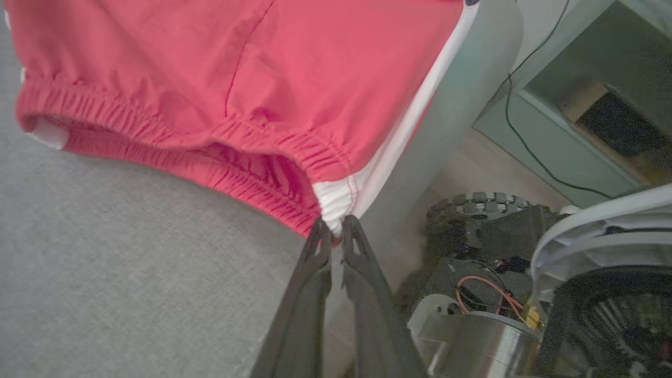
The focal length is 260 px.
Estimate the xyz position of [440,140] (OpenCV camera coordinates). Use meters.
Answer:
(0.108, -0.062, 0.264)

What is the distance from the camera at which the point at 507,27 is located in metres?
0.37

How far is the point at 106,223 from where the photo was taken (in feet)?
0.47

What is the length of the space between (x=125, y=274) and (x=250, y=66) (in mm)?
144

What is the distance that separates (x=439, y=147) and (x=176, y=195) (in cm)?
23.6

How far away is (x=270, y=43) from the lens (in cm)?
17.0

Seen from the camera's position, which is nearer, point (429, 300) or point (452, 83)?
point (452, 83)

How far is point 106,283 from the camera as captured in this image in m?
0.14

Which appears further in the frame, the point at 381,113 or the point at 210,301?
the point at 210,301

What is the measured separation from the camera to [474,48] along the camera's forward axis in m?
0.33

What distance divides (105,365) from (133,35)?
19.3 cm

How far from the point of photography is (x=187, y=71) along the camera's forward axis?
154mm

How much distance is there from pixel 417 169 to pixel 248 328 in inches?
7.50

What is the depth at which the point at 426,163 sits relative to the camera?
25.1 cm

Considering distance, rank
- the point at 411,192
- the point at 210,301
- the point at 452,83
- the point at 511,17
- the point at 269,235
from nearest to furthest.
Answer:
the point at 210,301 < the point at 269,235 < the point at 411,192 < the point at 452,83 < the point at 511,17

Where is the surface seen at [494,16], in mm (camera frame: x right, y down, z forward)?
(239, -278, 372)

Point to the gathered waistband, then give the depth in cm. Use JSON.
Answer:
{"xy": [158, 131], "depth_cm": 14.0}

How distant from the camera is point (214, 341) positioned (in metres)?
0.15
